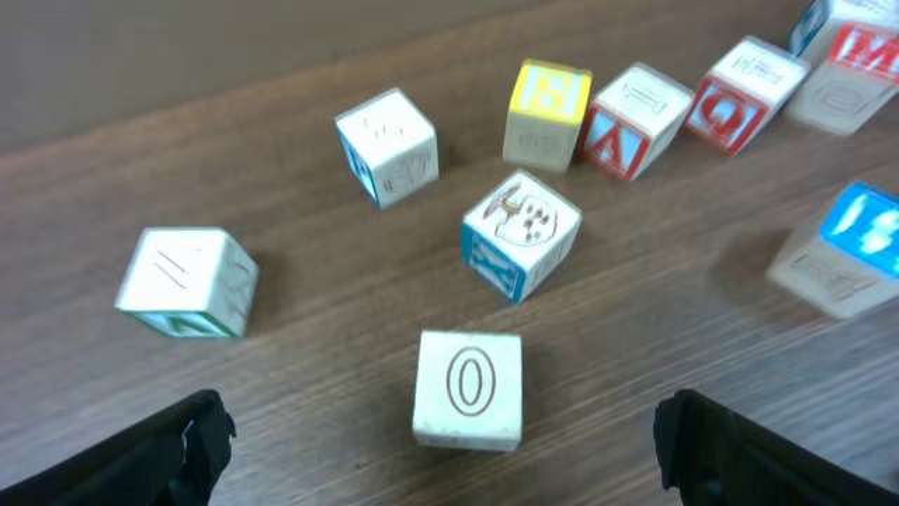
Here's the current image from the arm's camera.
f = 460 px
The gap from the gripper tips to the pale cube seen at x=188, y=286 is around 4.2 inches.
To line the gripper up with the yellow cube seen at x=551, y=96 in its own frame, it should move 1.6 inches right and 1.9 inches up.
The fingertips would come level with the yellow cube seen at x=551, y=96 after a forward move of 4.8 inches.
